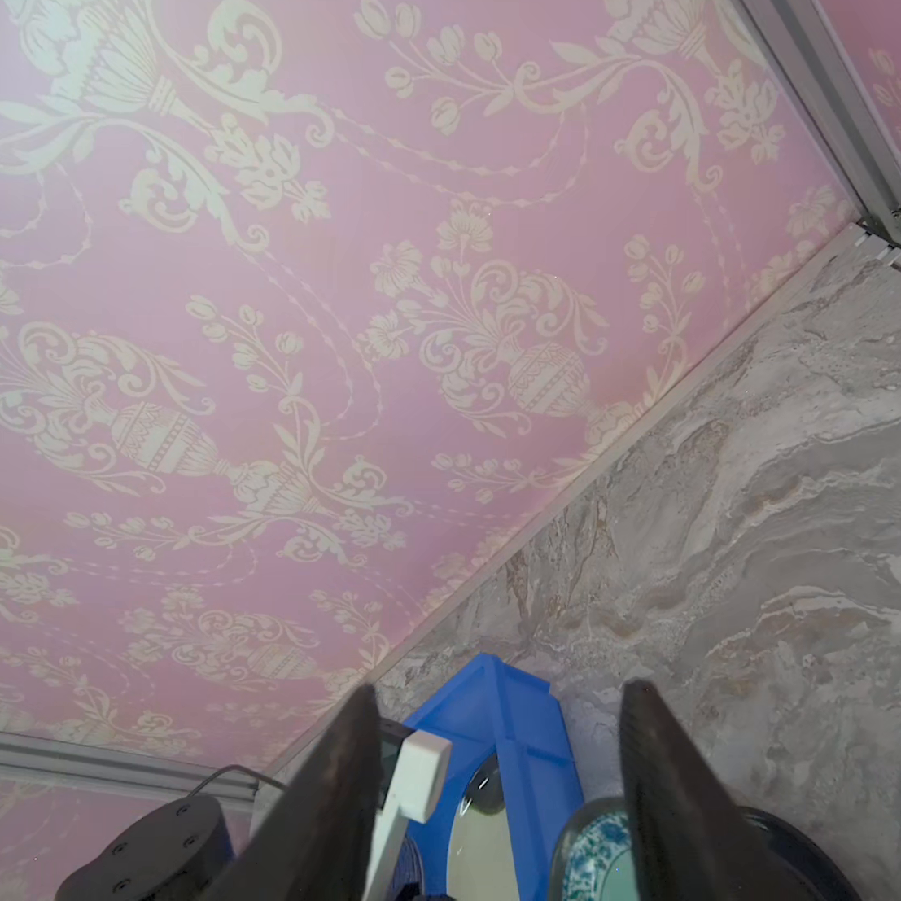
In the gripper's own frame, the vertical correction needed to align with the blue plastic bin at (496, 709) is 31 centimeters down.
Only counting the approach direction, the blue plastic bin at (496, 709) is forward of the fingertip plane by 23 centimeters.
